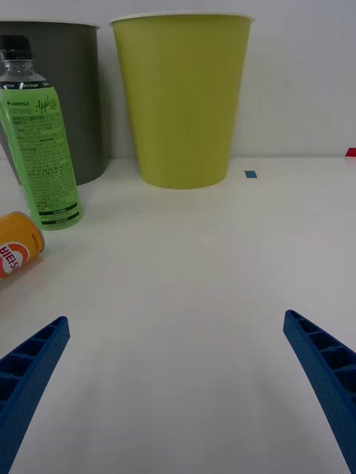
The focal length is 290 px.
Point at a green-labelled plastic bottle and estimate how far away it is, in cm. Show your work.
Location: (41, 141)
Opposite edges: (16, 51), (55, 229)
Span in the image = √((55 - 16)² + (229 - 51)²) = 182 px
True span ≈ 19.3 cm
Depth = focal length · true span / span in the image = 290 · 19.3 / 182 = 30.8 cm
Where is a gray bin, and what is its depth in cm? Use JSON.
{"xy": [74, 104], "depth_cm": 43.6}
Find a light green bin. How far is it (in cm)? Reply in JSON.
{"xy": [182, 97], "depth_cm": 39.7}
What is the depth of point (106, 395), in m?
0.19
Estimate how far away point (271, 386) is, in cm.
19.2
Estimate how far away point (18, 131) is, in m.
0.30
